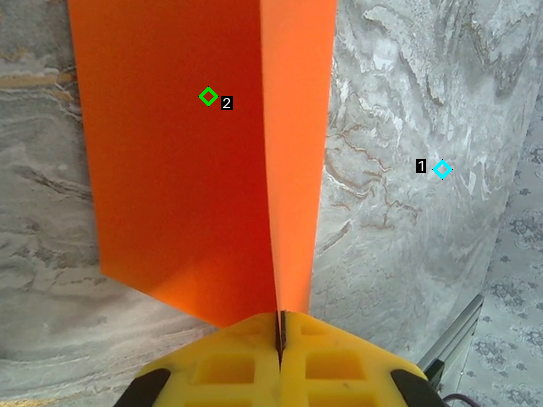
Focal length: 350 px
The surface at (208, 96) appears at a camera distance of 7.0 centimetres.
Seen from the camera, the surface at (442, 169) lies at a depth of 27.3 centimetres.
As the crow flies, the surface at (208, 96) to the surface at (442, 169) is 25.0 centimetres.
